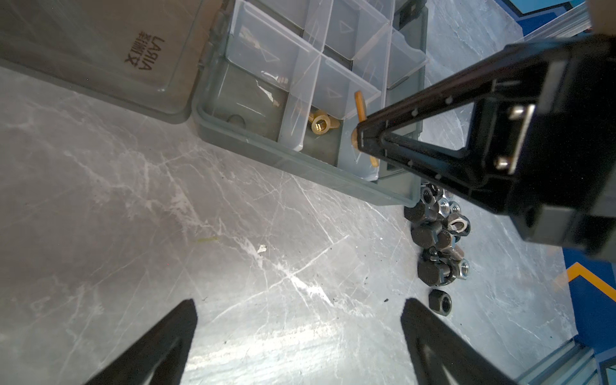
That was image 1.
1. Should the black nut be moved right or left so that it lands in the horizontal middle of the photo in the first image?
left
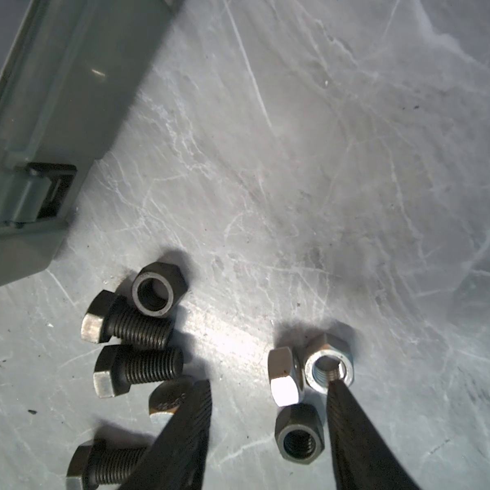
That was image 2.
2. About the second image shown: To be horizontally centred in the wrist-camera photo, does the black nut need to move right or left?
right
